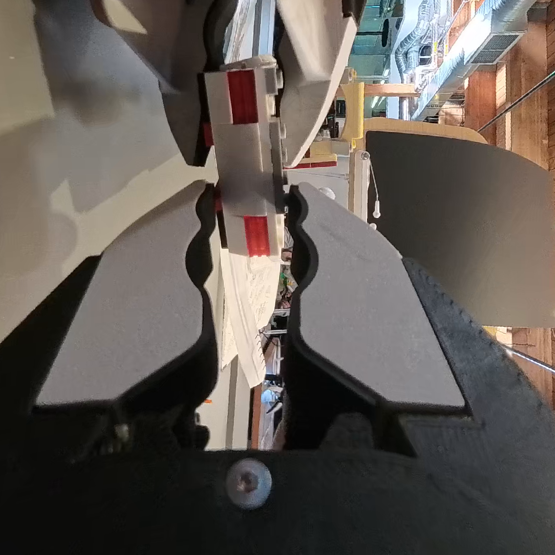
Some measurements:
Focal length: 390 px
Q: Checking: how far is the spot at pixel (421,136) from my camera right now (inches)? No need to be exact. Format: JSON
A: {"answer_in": 24}
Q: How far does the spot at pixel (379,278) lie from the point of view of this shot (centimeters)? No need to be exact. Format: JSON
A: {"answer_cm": 9}
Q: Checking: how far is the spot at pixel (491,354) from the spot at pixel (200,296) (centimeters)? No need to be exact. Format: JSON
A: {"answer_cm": 6}
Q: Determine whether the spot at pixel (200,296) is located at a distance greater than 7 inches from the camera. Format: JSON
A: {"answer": false}
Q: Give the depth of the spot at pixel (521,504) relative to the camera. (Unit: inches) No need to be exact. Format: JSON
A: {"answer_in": 2}
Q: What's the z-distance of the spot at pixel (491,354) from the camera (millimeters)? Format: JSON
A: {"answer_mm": 76}
